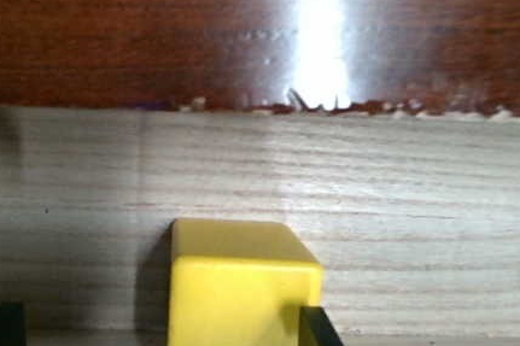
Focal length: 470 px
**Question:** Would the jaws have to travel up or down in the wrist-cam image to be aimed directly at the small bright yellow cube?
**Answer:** up

